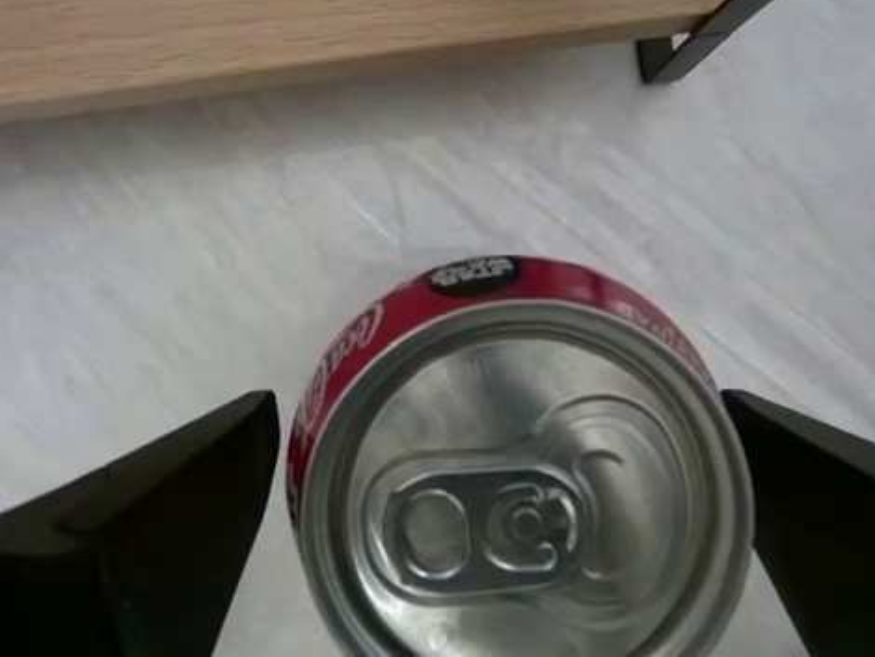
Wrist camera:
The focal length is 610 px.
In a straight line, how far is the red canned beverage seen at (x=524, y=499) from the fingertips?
1 inch
